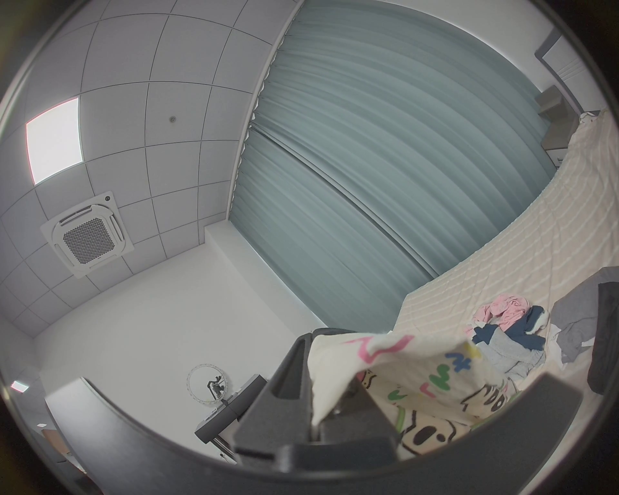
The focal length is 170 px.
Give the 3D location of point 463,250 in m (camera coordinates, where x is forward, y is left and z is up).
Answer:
(0.987, -1.169, -0.021)

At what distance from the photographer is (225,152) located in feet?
5.878

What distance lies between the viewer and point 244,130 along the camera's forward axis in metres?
1.730

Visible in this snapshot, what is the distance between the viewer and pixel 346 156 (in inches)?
49.54

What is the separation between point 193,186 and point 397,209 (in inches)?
90.14

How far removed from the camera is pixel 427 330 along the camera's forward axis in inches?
28.54

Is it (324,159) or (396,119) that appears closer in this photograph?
(396,119)

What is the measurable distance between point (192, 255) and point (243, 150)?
6.052ft

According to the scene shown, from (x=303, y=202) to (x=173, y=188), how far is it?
1570mm

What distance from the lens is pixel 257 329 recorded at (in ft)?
7.086

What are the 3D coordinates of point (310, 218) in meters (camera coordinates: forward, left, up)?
(1.731, -0.013, 0.304)

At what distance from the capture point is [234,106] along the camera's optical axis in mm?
1402

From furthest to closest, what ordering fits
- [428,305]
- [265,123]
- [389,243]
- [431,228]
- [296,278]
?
[296,278] → [265,123] → [389,243] → [431,228] → [428,305]

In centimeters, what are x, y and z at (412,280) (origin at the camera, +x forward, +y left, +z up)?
(133.3, -92.0, -29.5)

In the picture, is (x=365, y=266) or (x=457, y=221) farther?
(x=365, y=266)

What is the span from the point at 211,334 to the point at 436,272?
261.4 centimetres

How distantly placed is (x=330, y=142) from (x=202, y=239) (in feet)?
8.362

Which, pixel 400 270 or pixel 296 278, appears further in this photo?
pixel 296 278

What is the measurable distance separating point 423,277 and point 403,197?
2.325 feet

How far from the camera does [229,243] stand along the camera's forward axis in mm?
2452

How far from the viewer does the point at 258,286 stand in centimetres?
224.6

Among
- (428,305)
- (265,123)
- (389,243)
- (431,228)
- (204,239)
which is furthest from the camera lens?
(204,239)

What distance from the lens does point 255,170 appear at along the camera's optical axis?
192.4 cm
